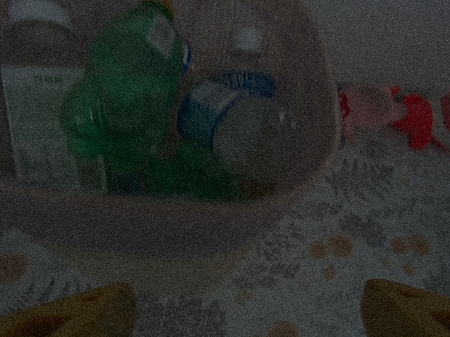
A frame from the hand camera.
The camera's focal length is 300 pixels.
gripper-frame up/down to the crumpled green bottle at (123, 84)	up by 4.9 cm
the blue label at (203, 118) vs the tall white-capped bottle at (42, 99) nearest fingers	the blue label
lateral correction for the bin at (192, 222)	left
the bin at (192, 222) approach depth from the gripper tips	5.8 cm
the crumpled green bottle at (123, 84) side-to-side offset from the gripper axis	left by 7.2 cm
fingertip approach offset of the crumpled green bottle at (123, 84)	11.1 cm
